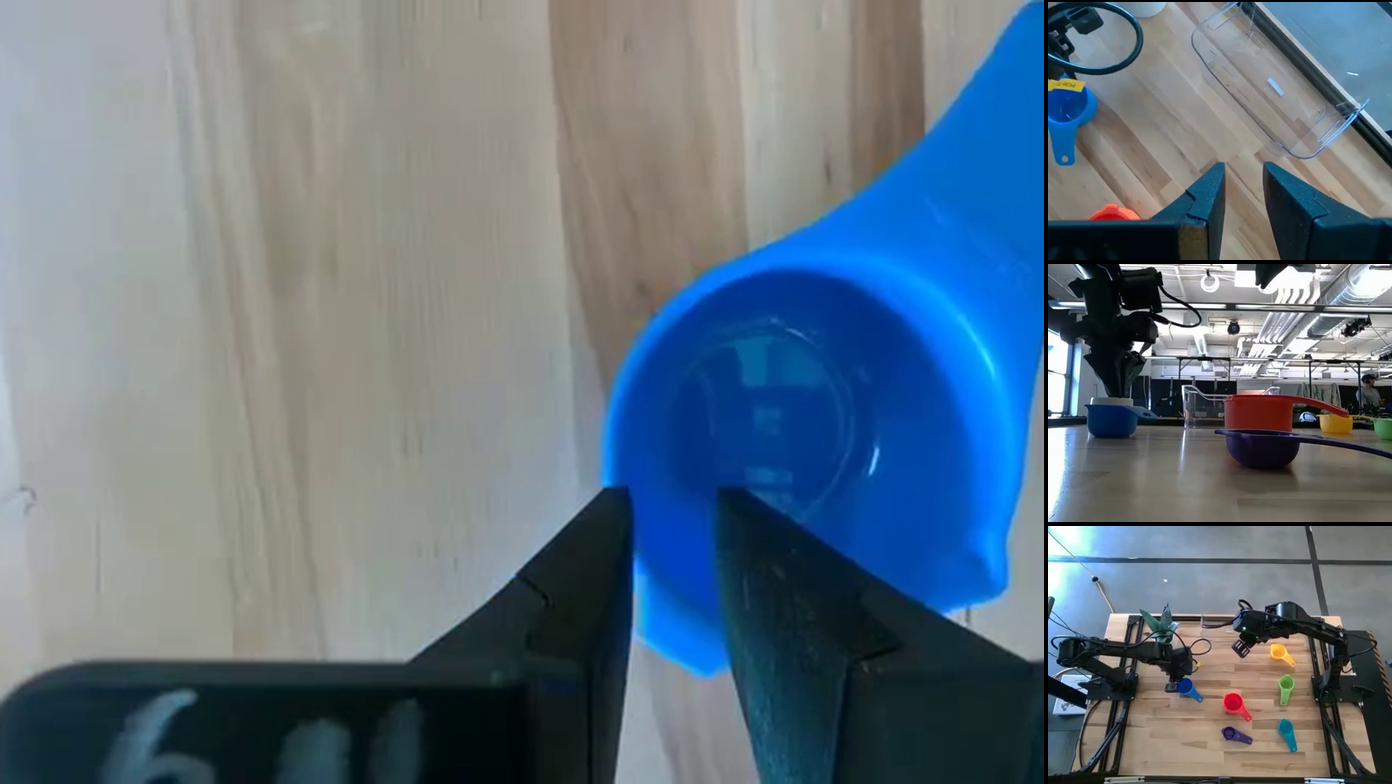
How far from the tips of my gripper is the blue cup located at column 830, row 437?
approximately 7.3 cm

